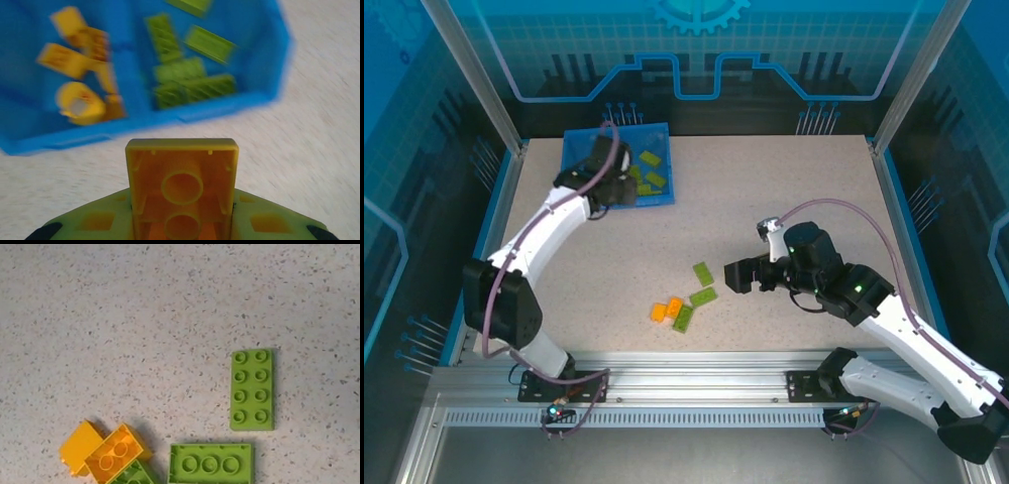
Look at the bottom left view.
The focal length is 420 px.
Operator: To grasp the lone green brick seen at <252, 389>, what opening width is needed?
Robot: ~0.032 m
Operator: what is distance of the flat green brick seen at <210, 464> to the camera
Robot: ~0.320 m
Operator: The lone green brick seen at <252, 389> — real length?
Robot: ~0.065 m
